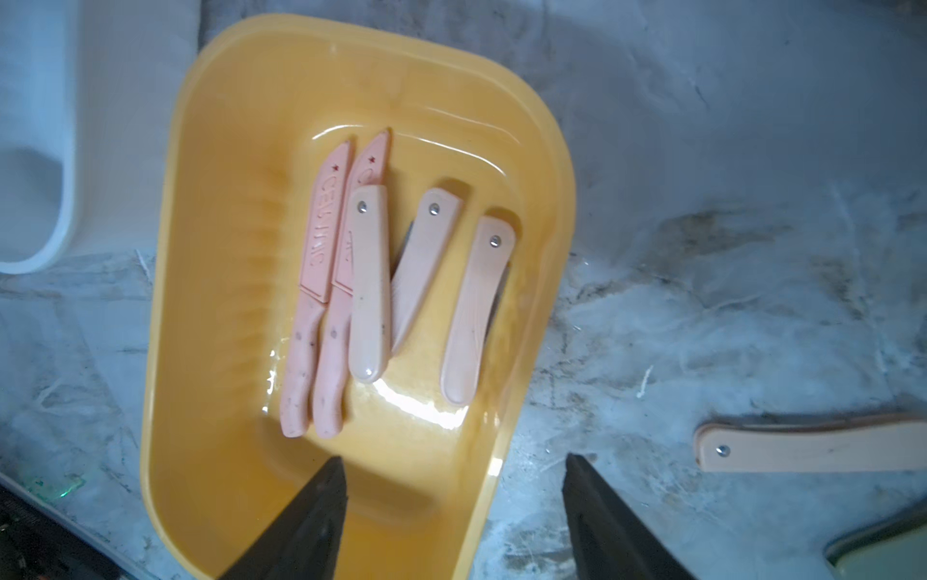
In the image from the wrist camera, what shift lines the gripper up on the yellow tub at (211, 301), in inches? 4.9 inches left; 0.4 inches up
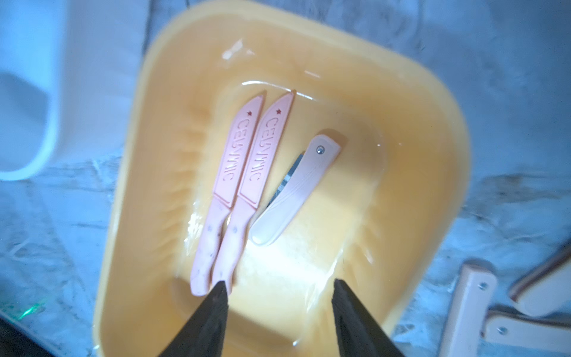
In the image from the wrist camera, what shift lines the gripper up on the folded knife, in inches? 0.4 inches right; 0.5 inches up
